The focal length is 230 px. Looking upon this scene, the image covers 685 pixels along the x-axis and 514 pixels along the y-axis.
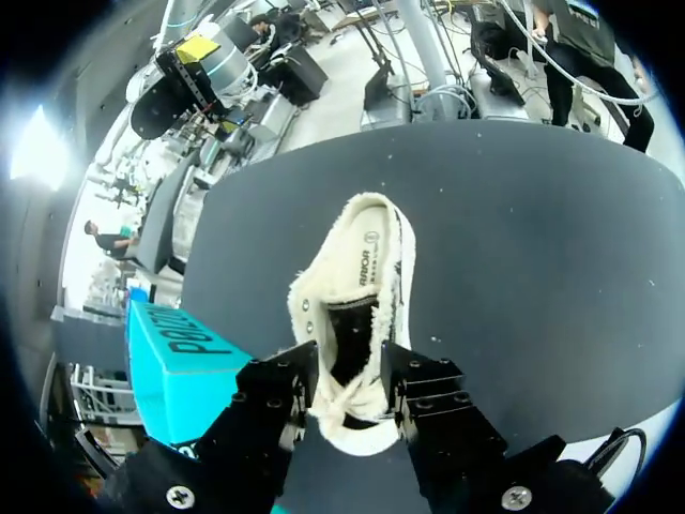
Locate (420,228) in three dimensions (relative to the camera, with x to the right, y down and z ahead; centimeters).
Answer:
(7.6, -3.7, 23.3)

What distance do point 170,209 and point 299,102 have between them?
161.7cm

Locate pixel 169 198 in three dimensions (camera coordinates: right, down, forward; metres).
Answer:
(-1.003, -0.363, 0.931)

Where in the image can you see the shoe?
(360, 284)

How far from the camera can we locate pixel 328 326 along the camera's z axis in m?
0.184

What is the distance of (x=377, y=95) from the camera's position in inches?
32.99

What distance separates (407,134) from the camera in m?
0.270

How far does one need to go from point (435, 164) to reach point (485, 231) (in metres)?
0.103

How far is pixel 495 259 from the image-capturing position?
0.187 meters

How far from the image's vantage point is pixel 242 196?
43.5cm

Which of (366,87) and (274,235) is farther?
(366,87)

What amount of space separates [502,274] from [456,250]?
0.054 m

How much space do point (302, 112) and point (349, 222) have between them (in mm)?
2089

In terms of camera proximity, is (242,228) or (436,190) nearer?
(436,190)

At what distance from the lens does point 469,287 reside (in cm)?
19.5

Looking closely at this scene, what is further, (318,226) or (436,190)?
(318,226)

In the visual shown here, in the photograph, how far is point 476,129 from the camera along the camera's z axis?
8.70 inches

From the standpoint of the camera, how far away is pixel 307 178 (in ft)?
1.117
